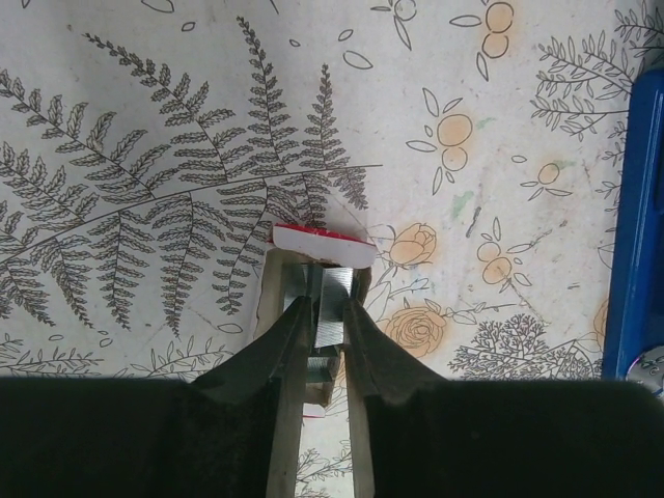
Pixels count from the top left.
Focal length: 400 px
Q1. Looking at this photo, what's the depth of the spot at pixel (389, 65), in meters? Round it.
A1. Roughly 0.13m from the viewpoint.

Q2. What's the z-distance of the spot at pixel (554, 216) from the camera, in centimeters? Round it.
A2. I'd say 16cm.

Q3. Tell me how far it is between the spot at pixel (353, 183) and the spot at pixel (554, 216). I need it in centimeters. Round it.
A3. approx 8cm

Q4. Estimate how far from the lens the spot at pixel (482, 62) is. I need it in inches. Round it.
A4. Around 5in.

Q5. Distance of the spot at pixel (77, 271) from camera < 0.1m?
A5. Nope

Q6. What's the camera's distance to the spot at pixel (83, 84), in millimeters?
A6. I'd say 118mm.

